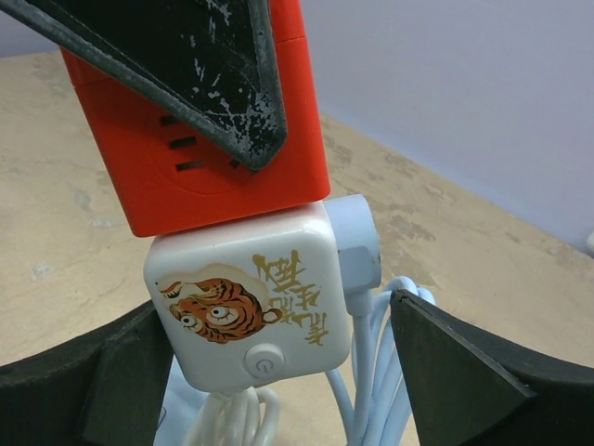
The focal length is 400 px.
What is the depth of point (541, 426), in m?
0.06
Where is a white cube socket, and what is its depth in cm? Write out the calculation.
Position in the image: (243, 276)
Edge pixels: (161, 321), (341, 282)
Size in pixels = sqrt((341 - 161)**2 + (321 - 282)**2) = 184 px
Real size ~ 5.0 cm
Distance from the camera = focal length * real size / size in pixels = 400 * 5.0 / 184 = 10.9 cm
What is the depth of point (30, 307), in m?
0.29
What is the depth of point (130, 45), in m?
0.08
